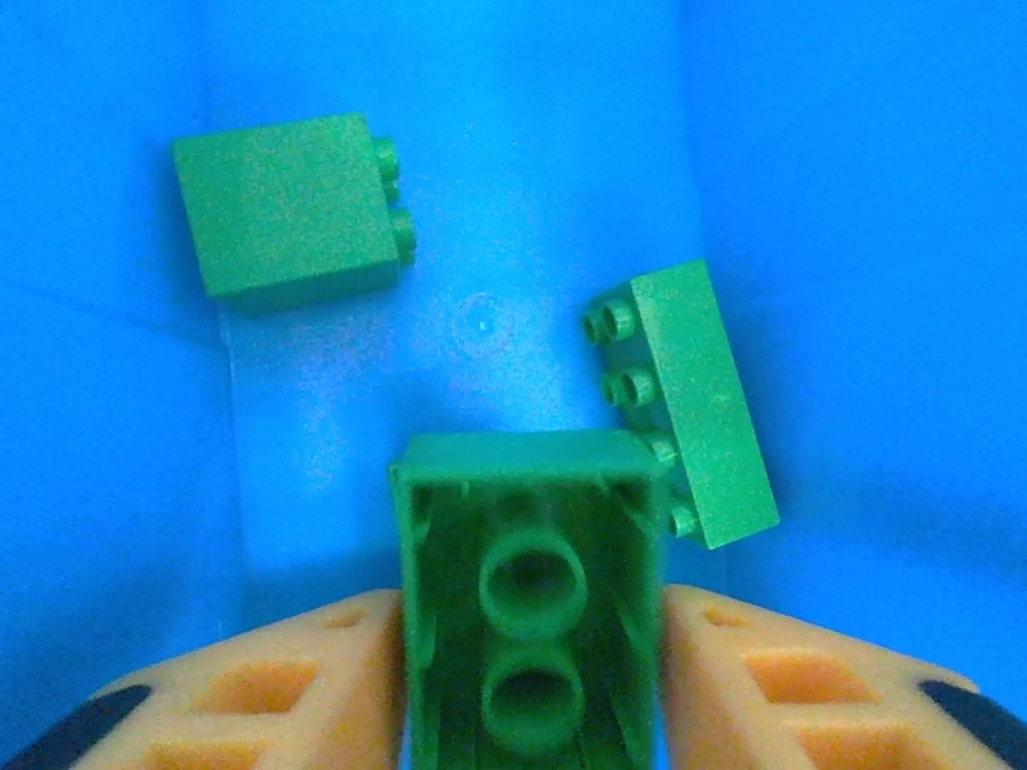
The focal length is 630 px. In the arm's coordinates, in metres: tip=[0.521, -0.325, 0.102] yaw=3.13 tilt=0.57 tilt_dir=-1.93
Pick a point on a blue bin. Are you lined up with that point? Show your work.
Blue bin: at (828, 151)
Spot straight below the gripper: (530, 622)
Error right in the picture ~ 0.065 m
Error up in the picture ~ 0.085 m
Picture right, in the arm's axes = (cos(yaw), sin(yaw)) = (cos(3.13), sin(3.13)) = (-1.000, 0.012)
Picture up, in the arm's axes = (-sin(yaw), cos(yaw)) = (-0.012, -1.000)
Move = error right * picture right + error up * picture up = 0.065 * (-1.000, 0.012) + 0.085 * (-0.012, -1.000) = (-0.066, -0.084) m
New position = tip + move = (0.521, -0.325) + (-0.066, -0.084) = (0.455, -0.409) m
Distance to move = sqrt((-0.066)**2 + (-0.084)**2) = 0.107 m
Lined up (within 0.02 m)? 0.107 >= 0.02, so no
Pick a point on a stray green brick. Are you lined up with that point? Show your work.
Stray green brick: at (294, 223)
Spot straight below the gripper: (530, 622)
Error right in the picture ~ -0.041 m
Error up in the picture ~ 0.070 m
Picture right, in the arm's axes = (cos(yaw), sin(yaw)) = (cos(3.13), sin(3.13)) = (-1.000, 0.012)
Picture up, in the arm's axes = (-sin(yaw), cos(yaw)) = (-0.012, -1.000)
Move = error right * picture right + error up * picture up = -0.041 * (-1.000, 0.012) + 0.070 * (-0.012, -1.000) = (0.040, -0.070) m
New position = tip + move = (0.521, -0.325) + (0.040, -0.070) = (0.561, -0.395) m
Distance to move = sqrt(0.040**2 + (-0.070)**2) = 0.081 m
Lined up (within 0.02 m)? 0.081 >= 0.02, so no
